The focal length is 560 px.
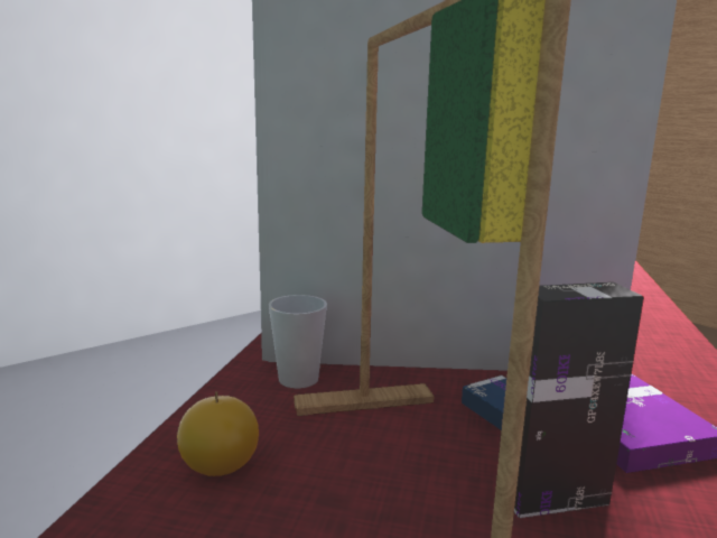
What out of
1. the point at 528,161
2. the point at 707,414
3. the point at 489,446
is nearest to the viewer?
the point at 528,161

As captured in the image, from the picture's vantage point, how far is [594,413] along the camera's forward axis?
1.518ft

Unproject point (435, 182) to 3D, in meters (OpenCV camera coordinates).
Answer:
(0.042, -0.047, 0.307)

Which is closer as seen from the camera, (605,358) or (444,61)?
(444,61)

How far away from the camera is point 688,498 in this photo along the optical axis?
19.93 inches

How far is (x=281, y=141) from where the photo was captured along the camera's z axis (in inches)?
26.80

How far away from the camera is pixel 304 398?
64.2cm

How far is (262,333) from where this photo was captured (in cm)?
75.3

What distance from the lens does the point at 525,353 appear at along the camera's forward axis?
0.921 feet

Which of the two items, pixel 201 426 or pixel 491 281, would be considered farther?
pixel 491 281

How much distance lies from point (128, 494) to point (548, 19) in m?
0.488

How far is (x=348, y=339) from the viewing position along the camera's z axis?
2.450 feet

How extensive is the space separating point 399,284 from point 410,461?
0.241 meters

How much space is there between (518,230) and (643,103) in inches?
19.32

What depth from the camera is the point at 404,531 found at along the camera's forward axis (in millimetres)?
459

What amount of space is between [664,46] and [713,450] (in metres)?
0.438

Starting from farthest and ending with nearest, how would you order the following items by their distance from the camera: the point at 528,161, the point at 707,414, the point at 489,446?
the point at 707,414, the point at 489,446, the point at 528,161

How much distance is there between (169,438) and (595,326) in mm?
425

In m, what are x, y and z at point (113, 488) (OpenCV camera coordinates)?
(-0.219, 0.196, 0.504)

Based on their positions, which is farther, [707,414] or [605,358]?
[707,414]

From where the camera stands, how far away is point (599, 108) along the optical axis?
655 millimetres

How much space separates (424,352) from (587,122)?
0.346 metres

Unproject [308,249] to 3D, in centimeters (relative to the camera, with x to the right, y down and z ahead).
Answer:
(-6.3, -2.5, 71.6)
